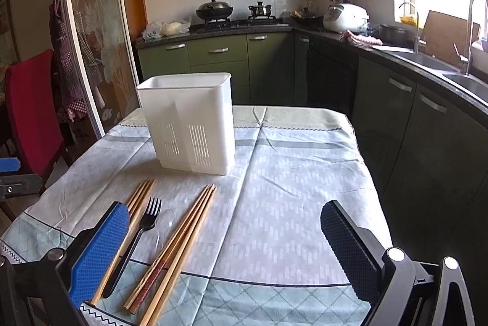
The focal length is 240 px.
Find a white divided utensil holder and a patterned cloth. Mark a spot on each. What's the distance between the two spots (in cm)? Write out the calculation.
White divided utensil holder: pixel (186, 109), depth ≈ 34.0 cm
Patterned cloth: pixel (262, 304), depth ≈ 20.3 cm
Gap in the image plane ≈ 23.9 cm
Depth gap = 34.0 - 20.3 = 13.7 cm
Straight-line distance = √(gap in the image plane² + depth gap²) = √(23.9² + 13.7²) = 27.5 cm
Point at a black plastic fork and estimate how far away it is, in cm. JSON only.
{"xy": [152, 209], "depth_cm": 34.0}
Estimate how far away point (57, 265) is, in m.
0.06
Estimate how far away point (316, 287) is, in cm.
20.9
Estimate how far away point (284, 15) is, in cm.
211.5
